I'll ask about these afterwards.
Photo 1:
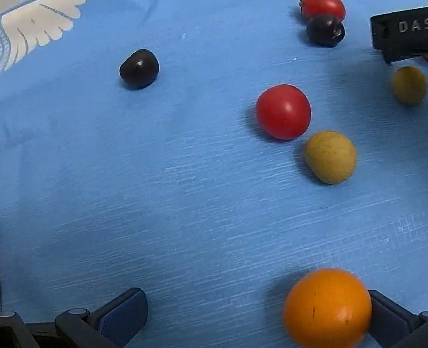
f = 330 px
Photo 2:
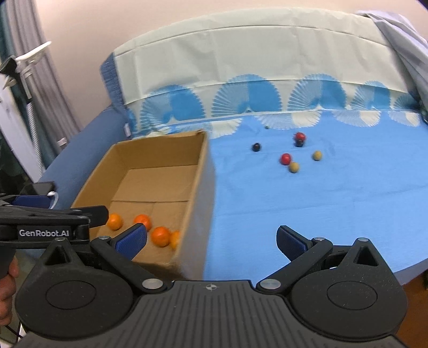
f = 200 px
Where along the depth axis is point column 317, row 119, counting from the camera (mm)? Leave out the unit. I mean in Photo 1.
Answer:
186
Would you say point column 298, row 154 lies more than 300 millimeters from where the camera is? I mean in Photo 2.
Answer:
yes
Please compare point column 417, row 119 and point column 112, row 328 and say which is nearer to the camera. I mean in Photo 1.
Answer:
point column 112, row 328
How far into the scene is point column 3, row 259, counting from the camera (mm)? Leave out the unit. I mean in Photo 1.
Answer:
171
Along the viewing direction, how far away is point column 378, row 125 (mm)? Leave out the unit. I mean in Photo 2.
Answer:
554
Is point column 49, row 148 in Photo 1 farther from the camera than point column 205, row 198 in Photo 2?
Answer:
no
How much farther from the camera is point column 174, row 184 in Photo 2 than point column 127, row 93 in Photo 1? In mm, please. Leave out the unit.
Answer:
302
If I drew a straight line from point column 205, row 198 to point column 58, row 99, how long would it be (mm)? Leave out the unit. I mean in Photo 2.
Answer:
1073
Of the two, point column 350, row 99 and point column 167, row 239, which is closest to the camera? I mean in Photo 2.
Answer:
point column 167, row 239
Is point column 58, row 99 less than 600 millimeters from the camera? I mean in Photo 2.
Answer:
no
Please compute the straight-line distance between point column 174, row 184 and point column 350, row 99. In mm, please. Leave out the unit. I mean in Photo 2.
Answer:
775
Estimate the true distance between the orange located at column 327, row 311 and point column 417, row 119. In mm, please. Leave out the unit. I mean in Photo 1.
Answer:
144
